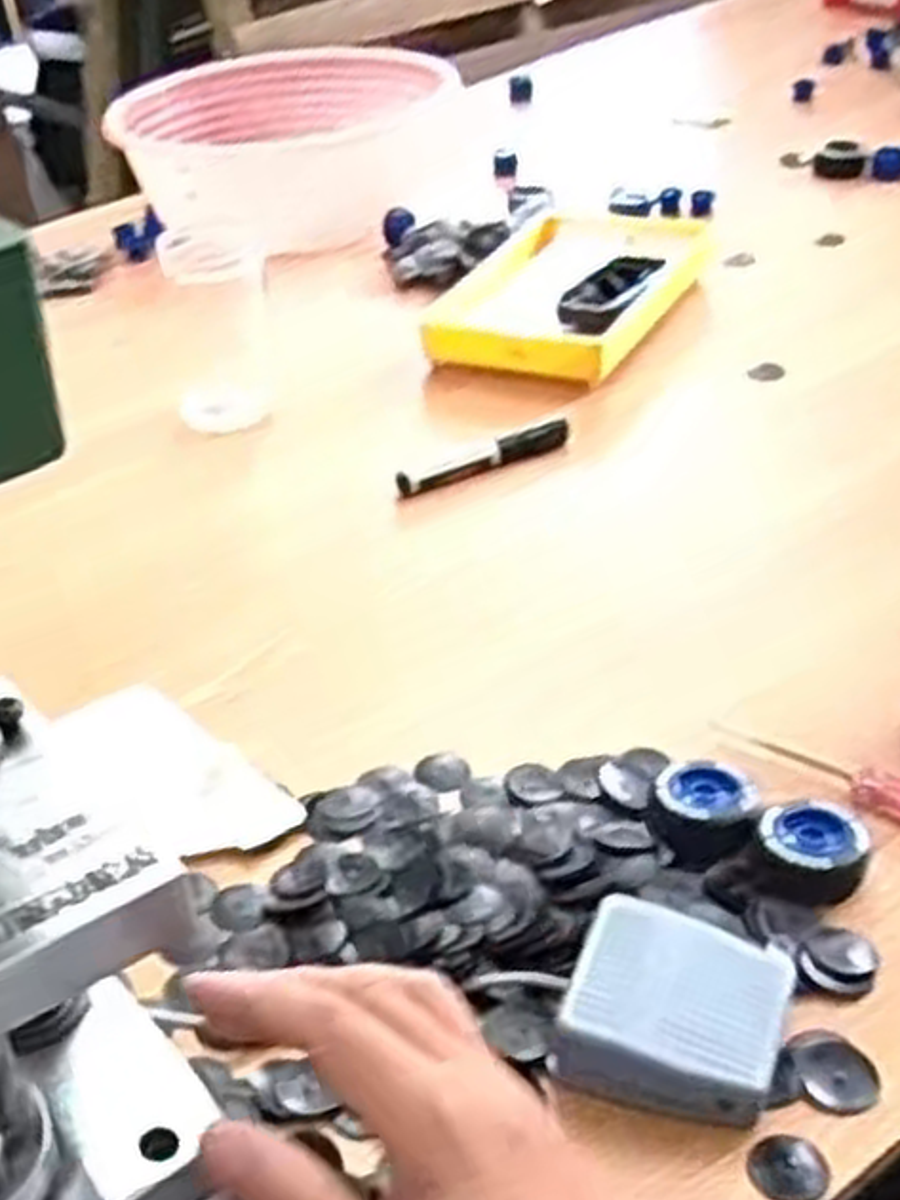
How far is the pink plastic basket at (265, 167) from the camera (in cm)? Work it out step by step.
Opposite edges: (105, 141), (461, 81)
Physical size across the line of sight ≈ 36.5 cm
Size in pixels = sqrt((461 - 105)^2 + (141 - 81)^2) = 361 px
Focal length ≈ 1410 px
Depth = focal length * physical size / size in pixels = 1410 * 36.5 / 361 = 142.6 cm
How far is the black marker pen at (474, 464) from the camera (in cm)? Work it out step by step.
Opposite edges: (395, 491), (569, 429)
Physical size across the line of sight ≈ 13.0 cm
Size in pixels = sqrt((569 - 395)^2 + (491 - 429)^2) = 185 px
Depth = focal length * physical size / size in pixels = 1410 * 13.0 / 185 = 99.1 cm
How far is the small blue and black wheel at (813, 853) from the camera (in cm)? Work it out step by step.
Opposite edges: (755, 850), (871, 850)
Physical size across the line of sight ≈ 5.3 cm
Size in pixels = 871 - 755 = 116 px
Depth = focal length * physical size / size in pixels = 1410 * 5.3 / 116 = 64.4 cm
